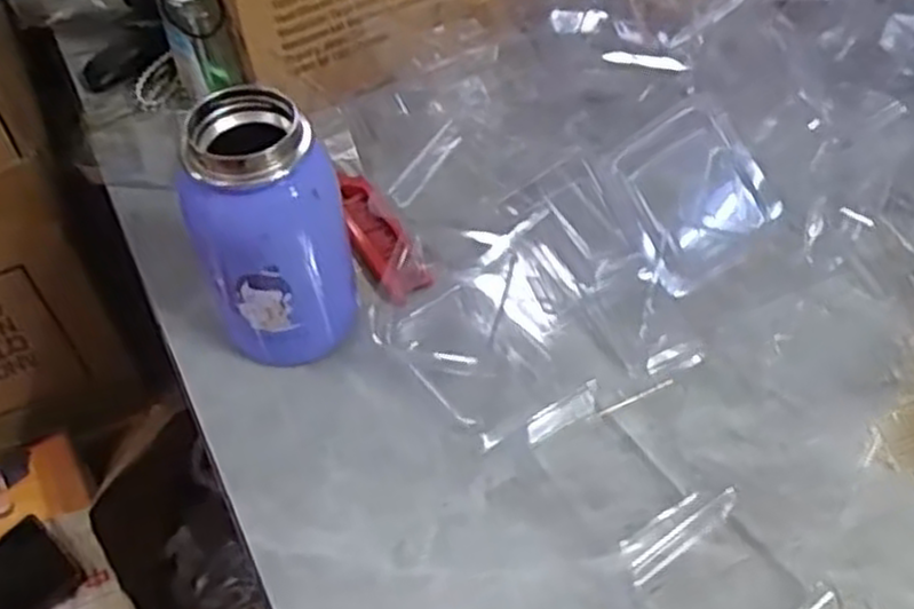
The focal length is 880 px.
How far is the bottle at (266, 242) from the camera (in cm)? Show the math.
Opposite edges: (227, 88), (307, 363)
Real span ≈ 14.5 cm
Apparent span = sqrt((307 - 227)^2 + (363 - 88)^2) = 286 px
Distance from the camera = focal length * real span / apparent span = 880 * 14.5 / 286 = 44.6 cm
